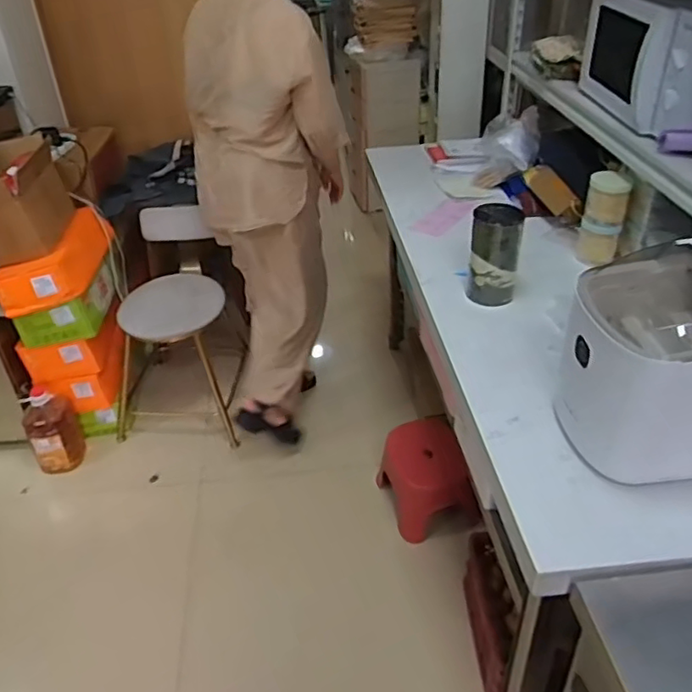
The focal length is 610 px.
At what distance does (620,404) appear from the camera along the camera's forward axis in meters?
0.876

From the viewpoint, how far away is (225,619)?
171.4cm

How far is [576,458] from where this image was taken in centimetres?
96.6

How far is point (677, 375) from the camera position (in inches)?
30.94

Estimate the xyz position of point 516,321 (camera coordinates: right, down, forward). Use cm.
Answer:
(35.4, -5.6, 128.8)

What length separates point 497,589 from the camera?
1.518 m

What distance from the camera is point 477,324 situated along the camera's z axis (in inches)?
50.37

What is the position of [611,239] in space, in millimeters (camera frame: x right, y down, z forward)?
(587, -241, 1359)

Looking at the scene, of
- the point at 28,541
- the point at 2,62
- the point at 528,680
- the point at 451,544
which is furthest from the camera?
the point at 28,541

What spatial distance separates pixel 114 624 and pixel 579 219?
7.098ft

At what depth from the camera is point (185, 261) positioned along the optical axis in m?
2.252

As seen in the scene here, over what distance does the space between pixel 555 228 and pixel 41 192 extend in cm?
148.5

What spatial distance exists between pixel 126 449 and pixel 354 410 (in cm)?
87.0

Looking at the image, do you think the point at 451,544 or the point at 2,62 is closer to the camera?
the point at 451,544

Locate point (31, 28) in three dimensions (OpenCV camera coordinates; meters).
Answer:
(-1.307, -1.320, 2.347)

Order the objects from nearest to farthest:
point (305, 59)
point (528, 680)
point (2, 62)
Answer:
1. point (528, 680)
2. point (305, 59)
3. point (2, 62)

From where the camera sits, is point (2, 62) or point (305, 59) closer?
point (305, 59)

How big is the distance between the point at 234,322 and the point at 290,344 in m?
0.394

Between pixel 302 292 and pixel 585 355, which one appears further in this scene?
pixel 302 292

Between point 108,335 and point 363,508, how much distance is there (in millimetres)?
1025

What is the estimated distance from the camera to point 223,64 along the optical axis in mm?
1551

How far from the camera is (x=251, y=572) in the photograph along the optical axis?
1821 millimetres

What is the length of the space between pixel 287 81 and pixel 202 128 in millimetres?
329
